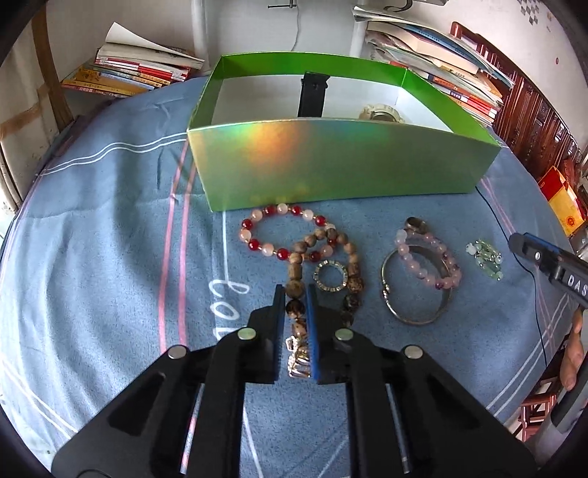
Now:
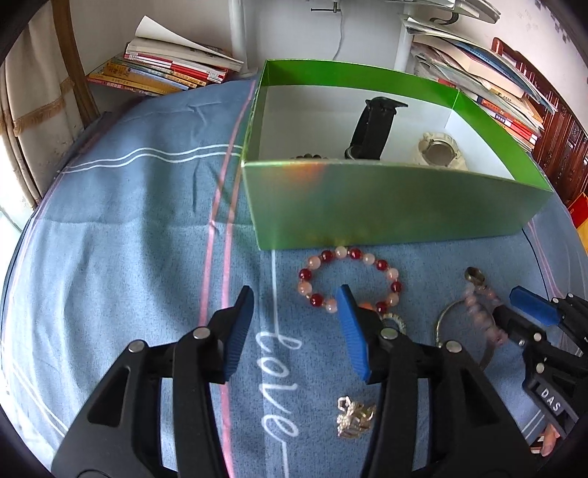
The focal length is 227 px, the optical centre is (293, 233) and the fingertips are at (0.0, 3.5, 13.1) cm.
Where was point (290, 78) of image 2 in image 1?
[244, 70]
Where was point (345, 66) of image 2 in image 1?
[296, 55]
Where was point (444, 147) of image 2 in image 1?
[385, 117]
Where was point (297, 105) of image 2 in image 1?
[252, 93]
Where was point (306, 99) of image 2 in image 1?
[260, 87]
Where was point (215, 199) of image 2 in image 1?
[175, 177]
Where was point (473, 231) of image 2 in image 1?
[419, 187]
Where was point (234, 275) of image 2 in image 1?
[190, 234]
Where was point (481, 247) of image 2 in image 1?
[429, 203]
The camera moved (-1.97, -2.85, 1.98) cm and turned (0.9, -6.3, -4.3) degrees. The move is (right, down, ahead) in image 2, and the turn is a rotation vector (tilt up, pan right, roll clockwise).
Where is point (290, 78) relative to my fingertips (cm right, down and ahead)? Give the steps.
Match in image 1: (244, 70)
Lens distortion: too large to triangulate
Estimated depth ≈ 22.2 cm
Right of the camera ≈ -0.4 cm
Down from the camera ≈ -18.3 cm
Offset = (right, down, depth) − fingertips = (-0.4, -18.3, 22.2) − (0.0, 3.5, 13.1) = (-0.4, -21.8, 9.1) cm
Would the fingertips close on that exact spot? no
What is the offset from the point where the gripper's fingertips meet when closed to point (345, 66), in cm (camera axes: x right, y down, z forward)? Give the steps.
Match in image 1: (296, 55)
Lens distortion: too large to triangulate
Estimated depth ≈ 20.7 cm
Right of the camera ≈ 6.1 cm
Down from the camera ≈ -19.6 cm
Offset = (right, down, depth) − fingertips = (6.1, -19.6, 20.7) − (0.0, 3.5, 13.1) = (6.1, -23.1, 7.6) cm
Would the fingertips close on that exact spot? no
